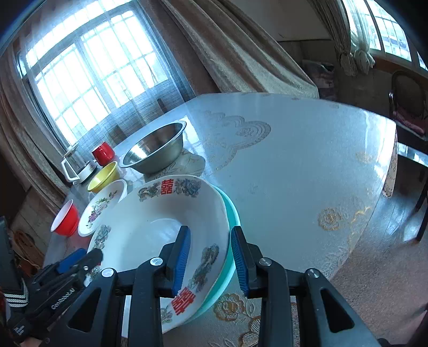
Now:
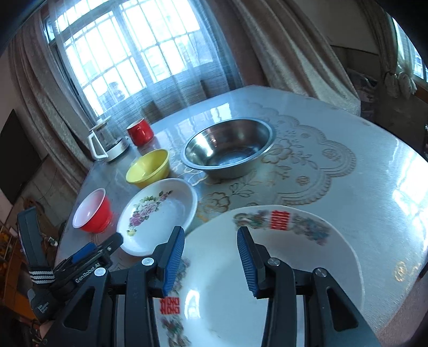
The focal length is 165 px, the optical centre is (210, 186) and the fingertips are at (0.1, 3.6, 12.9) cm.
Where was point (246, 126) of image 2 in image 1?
[168, 130]
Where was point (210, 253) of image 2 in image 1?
[124, 222]
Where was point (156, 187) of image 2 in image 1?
[106, 190]
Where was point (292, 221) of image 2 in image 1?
[175, 185]
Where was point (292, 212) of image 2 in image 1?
[175, 178]
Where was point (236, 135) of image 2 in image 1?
[164, 139]
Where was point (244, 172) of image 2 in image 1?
[164, 164]
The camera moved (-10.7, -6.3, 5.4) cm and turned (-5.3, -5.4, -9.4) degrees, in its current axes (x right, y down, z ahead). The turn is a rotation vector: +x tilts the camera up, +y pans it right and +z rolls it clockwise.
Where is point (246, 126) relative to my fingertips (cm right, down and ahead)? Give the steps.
Same point in image 1: (168, 130)
Lens distortion: too large to triangulate
Estimated depth: about 31.3 cm
Right of the camera: about 7.3 cm
Down from the camera: about -12.0 cm
Offset = (right, down, depth) - fingertips = (7.3, -12.0, 31.3) - (0.1, 3.6, 12.9) = (7.2, -15.6, 18.4) cm
Would the fingertips close on that exact spot? no
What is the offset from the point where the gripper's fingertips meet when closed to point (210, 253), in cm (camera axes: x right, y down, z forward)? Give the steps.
Same point in image 1: (124, 222)
Lens distortion: too large to triangulate
Estimated depth: about 16.3 cm
Right of the camera: about 0.0 cm
Down from the camera: about 7.1 cm
Offset = (right, down, depth) - fingertips = (0.0, 7.1, 16.3) - (0.1, 3.6, 12.9) = (-0.1, 3.5, 3.4) cm
Would the fingertips close on that exact spot? no
